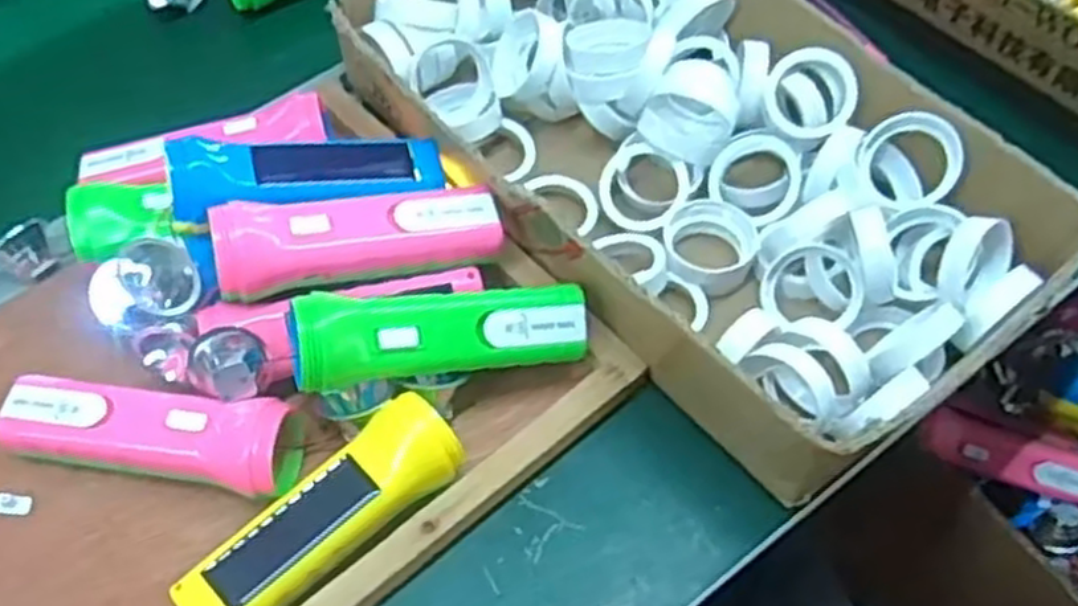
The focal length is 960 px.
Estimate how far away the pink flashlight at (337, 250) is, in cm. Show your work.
Endpoints: (211, 254), (503, 236)
Physical span ~ 15.6 cm
Span in pixels = sqrt((503 - 211)**2 + (254 - 236)**2) = 293 px
Distance from the camera = focal length * physical span / span in pixels = 960 * 15.6 / 293 = 51.1 cm
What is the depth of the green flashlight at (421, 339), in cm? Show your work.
Endpoints: (292, 347), (587, 324)
Physical span ~ 15.4 cm
Span in pixels = sqrt((587 - 292)**2 + (347 - 324)**2) = 296 px
Distance from the camera = focal length * physical span / span in pixels = 960 * 15.4 / 296 = 49.9 cm
